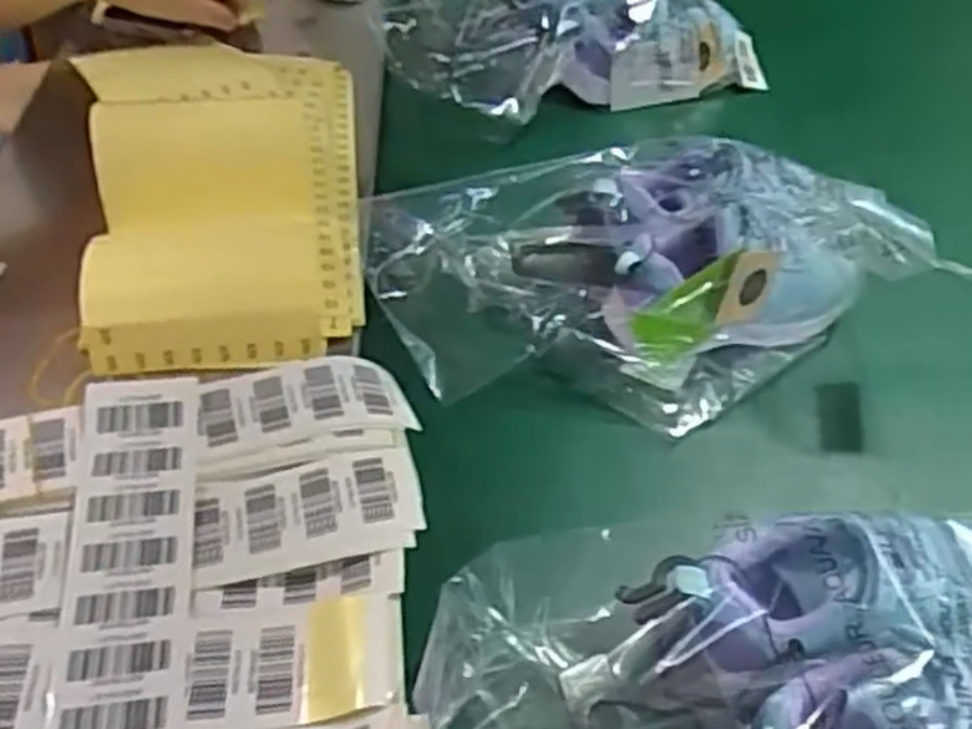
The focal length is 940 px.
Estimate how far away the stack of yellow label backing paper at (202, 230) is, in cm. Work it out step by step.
Edge pixels: (218, 44), (218, 369)
True span ≈ 20.0 cm
Apparent span = 369 - 44 = 325 px
Distance from the camera = focal length × true span / apparent span = 940 × 20.0 / 325 = 57.8 cm
